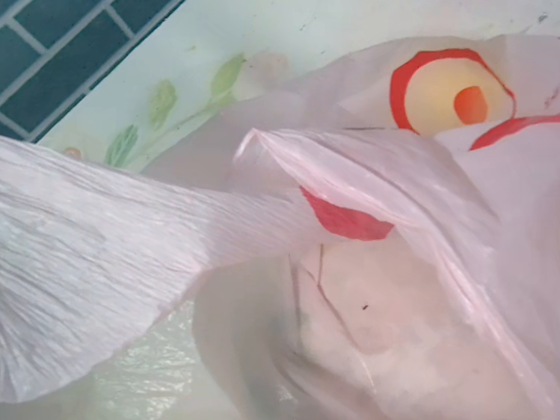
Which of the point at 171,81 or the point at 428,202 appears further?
the point at 171,81

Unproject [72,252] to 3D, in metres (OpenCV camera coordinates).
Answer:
(-0.054, 0.012, 0.150)

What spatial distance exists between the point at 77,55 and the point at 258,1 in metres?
0.176

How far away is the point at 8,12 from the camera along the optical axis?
1.494ft

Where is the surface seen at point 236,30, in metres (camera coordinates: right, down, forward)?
(-0.029, -0.131, 0.429)

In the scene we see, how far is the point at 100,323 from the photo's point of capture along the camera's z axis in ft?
0.504

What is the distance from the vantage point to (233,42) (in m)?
0.425

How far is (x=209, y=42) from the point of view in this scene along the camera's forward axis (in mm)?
435

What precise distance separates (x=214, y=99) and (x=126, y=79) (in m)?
0.087

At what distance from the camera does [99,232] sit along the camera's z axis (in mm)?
149

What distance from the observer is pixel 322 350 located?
0.289 metres

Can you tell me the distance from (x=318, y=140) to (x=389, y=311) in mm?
156

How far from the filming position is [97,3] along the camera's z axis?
48.8 centimetres

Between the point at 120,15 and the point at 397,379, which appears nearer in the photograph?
the point at 397,379

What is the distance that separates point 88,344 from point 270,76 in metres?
0.278

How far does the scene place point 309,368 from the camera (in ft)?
0.941

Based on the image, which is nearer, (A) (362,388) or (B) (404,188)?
(B) (404,188)

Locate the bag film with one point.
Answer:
[377, 355]
